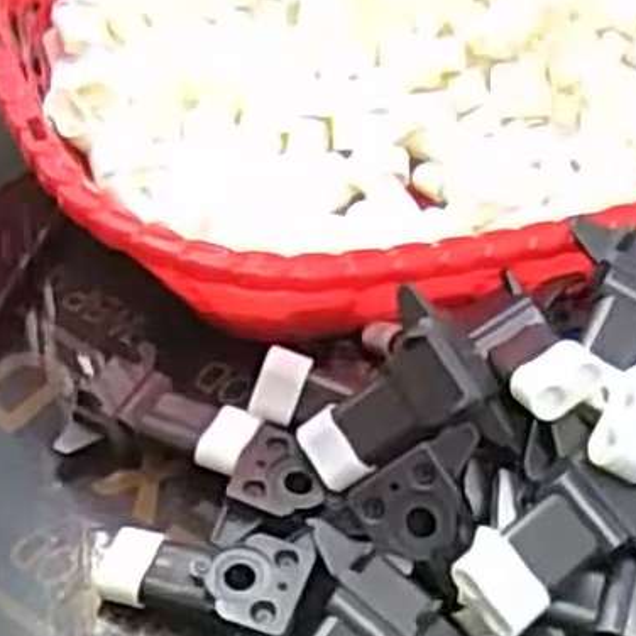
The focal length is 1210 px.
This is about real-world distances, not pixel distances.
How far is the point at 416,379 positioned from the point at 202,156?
164 mm

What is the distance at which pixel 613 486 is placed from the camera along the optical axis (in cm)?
35.8

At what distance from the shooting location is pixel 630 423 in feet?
1.129

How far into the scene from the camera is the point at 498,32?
0.564 meters

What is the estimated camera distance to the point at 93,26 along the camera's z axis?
0.504 m

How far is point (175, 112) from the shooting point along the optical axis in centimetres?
49.8

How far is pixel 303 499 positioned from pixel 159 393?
6.8 centimetres

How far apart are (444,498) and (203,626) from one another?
0.087 m

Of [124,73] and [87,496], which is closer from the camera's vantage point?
[87,496]

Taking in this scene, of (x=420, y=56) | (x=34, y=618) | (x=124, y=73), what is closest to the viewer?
(x=34, y=618)

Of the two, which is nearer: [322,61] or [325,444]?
[325,444]

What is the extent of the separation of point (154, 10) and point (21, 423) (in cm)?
19.3

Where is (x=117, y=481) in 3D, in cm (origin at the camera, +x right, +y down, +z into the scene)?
(-7.1, 5.7, 42.9)

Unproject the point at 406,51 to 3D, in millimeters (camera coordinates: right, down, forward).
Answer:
(41, -122, 552)

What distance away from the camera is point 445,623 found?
0.388m

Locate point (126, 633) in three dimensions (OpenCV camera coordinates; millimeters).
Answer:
(-61, 101, 389)

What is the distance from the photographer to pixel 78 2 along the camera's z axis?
19.82 inches

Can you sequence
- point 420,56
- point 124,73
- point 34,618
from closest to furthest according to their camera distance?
point 34,618
point 124,73
point 420,56

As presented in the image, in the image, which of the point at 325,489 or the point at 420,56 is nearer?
the point at 325,489

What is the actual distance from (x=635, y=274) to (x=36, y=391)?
0.735 ft

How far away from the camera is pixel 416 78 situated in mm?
551

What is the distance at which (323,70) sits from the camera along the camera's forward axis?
54.0cm

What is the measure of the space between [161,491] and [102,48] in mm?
189
